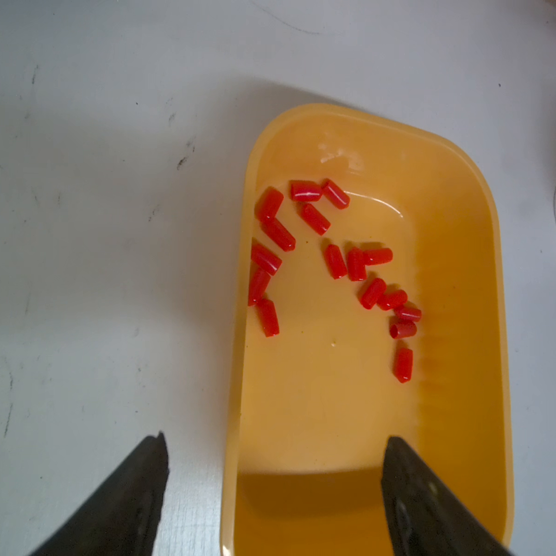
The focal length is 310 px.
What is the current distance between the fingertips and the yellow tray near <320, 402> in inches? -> The yellow tray near <320, 402> is 5.0in away.
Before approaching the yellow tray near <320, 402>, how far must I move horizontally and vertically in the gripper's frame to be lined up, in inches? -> It's 1.2in to the right and 3.2in down.
